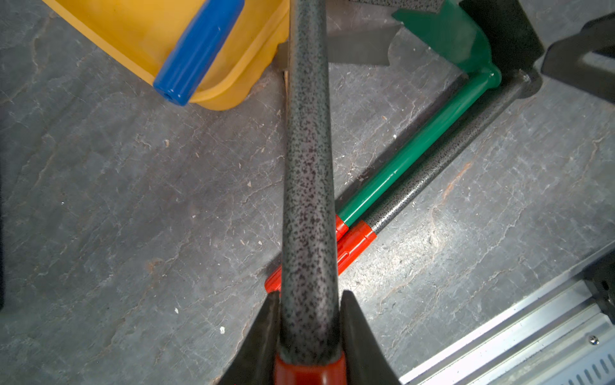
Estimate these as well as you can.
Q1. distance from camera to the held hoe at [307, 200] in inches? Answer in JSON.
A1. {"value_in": 3.3}

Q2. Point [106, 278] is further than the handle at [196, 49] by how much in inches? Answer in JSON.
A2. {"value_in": 3.3}

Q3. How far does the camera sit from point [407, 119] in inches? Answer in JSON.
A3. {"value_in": 10.4}

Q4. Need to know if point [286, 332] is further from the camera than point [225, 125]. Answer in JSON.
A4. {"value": false}

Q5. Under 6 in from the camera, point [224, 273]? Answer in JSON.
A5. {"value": false}

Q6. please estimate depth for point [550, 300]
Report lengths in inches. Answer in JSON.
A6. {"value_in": 10.2}

